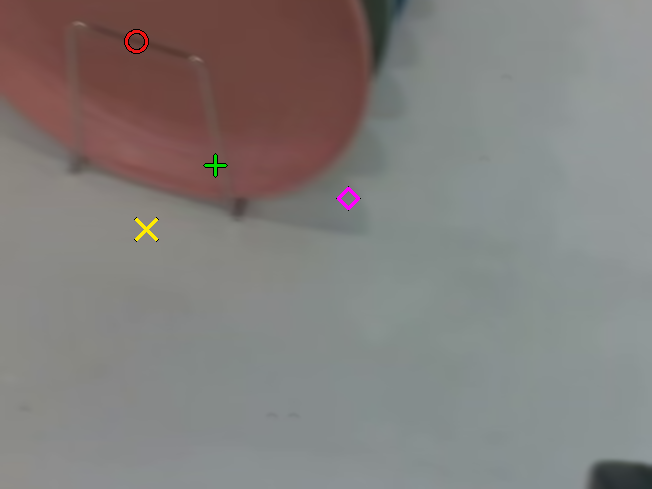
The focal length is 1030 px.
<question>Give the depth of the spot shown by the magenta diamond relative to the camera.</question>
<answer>517 millimetres</answer>
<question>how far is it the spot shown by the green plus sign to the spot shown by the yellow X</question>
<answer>46 millimetres</answer>
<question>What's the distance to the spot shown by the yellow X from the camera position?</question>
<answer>500 millimetres</answer>
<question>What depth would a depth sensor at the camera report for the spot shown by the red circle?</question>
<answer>444 millimetres</answer>
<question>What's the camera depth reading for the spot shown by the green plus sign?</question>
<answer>507 millimetres</answer>
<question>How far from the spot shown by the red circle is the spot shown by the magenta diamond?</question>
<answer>133 millimetres</answer>
